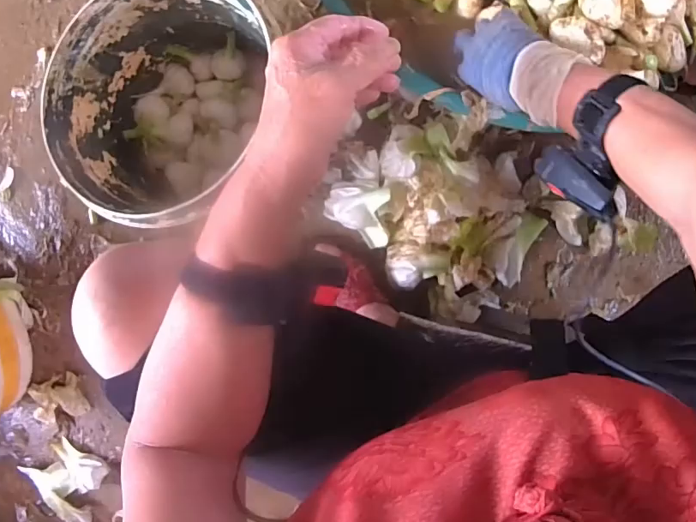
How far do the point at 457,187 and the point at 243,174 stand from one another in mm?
377

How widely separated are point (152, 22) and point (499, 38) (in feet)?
1.28

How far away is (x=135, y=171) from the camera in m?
0.61

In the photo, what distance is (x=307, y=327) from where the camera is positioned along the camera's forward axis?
1.670 feet

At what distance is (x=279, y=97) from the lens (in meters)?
0.29

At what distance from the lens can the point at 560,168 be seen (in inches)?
14.26

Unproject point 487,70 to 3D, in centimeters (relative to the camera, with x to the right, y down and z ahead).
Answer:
(12.8, -17.1, 44.4)

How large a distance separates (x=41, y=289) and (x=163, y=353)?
54.3 cm

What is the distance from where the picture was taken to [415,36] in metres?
0.52

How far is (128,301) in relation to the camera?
1.120 ft

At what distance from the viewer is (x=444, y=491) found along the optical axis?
0.823 ft

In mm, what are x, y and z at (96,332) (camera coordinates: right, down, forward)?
(-181, 57, 347)

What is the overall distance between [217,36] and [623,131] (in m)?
0.53

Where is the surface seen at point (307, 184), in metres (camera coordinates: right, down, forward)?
(-0.023, -0.044, 0.298)

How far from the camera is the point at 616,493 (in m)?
0.21

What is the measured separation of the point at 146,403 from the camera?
30.3 centimetres
